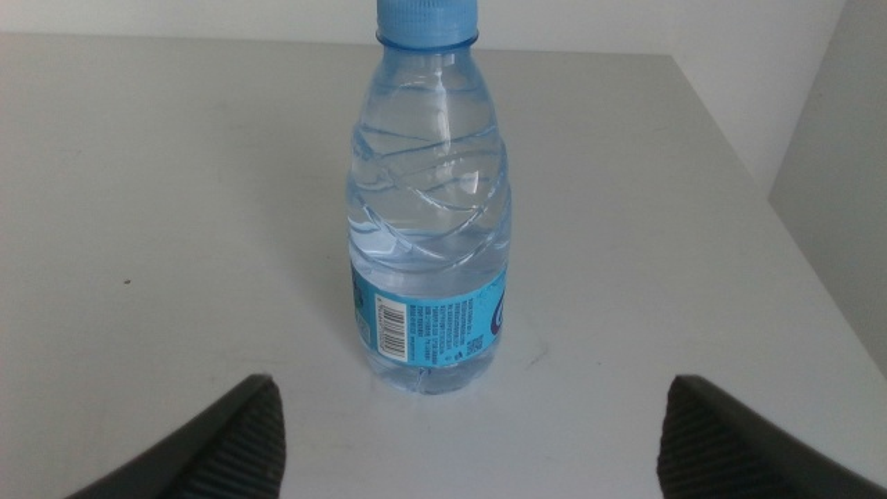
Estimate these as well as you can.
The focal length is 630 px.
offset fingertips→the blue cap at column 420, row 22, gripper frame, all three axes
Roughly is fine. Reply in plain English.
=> 1 cm to the left, 7 cm up and 10 cm forward in the gripper frame.
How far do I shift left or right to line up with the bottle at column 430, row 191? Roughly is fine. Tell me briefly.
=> About 1 cm to the left, I think.
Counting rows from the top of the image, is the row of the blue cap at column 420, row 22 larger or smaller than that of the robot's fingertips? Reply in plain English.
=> The row number is smaller for the blue cap at column 420, row 22.
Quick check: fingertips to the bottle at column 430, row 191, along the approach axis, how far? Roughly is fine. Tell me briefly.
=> Approx. 11 cm.
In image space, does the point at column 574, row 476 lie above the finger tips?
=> No.
